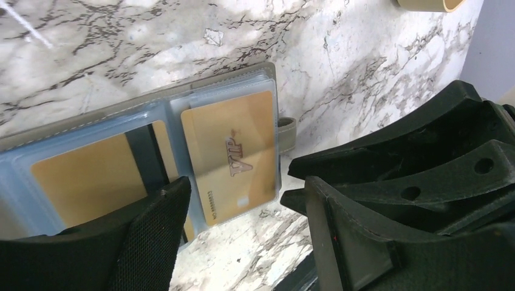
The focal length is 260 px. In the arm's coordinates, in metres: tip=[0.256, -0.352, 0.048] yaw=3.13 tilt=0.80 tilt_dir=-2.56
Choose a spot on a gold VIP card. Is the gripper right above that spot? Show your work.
Gold VIP card: pixel (229, 127)
Spot straight below the gripper: (227, 168)
Offset right in the image ≈ 0.003 m
Offset up in the image ≈ 0.027 m
Image right, in the arm's axes = (cos(yaw), sin(yaw)) = (cos(3.13), sin(3.13)) = (-1.000, 0.012)
Image up, in the arm's axes = (-sin(yaw), cos(yaw)) = (-0.012, -1.000)
Move = offset right · image right + offset up · image up = 0.003 · (-1.000, 0.012) + 0.027 · (-0.012, -1.000) = (-0.003, -0.027) m
New position = tip + move = (0.256, -0.352) + (-0.003, -0.027) = (0.253, -0.379) m
Length of the move = √((-0.003)² + (-0.027)²) = 0.027 m
Lined up (within 0.02 m)? 0.027 ≥ 0.02, so no
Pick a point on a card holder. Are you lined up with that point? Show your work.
Card holder: pixel (116, 151)
Spot straight below the gripper: (227, 168)
Offset right in the image ≈ -0.056 m
Offset up in the image ≈ 0.030 m
Image right, in the arm's axes = (cos(yaw), sin(yaw)) = (cos(3.13), sin(3.13)) = (-1.000, 0.012)
Image up, in the arm's axes = (-sin(yaw), cos(yaw)) = (-0.012, -1.000)
Move = offset right · image right + offset up · image up = -0.056 · (-1.000, 0.012) + 0.030 · (-0.012, -1.000) = (0.056, -0.031) m
New position = tip + move = (0.256, -0.352) + (0.056, -0.031) = (0.312, -0.383) m
Length of the move = √(0.056² + (-0.031)²) = 0.064 m
Lined up (within 0.02 m)? 0.064 ≥ 0.02, so no
